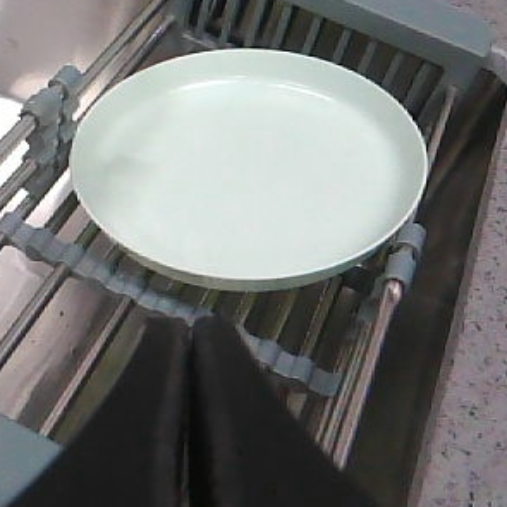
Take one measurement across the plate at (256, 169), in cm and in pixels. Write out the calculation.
Actual size ≈ 17.6 cm
Edges: (71, 169), (427, 169)
Size in the image = 427 − 71 = 356 px
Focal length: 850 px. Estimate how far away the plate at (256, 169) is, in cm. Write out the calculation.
Depth = focal length × actual size / size in the image = 850 × 17.6 / 356 = 42.0 cm
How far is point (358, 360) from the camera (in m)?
0.353
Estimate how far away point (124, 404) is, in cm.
9.0
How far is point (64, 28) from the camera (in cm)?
59.9
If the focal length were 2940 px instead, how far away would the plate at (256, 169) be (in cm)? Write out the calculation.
Depth = focal length × actual size / size in the image = 2940 × 17.6 / 356 = 145.3 cm
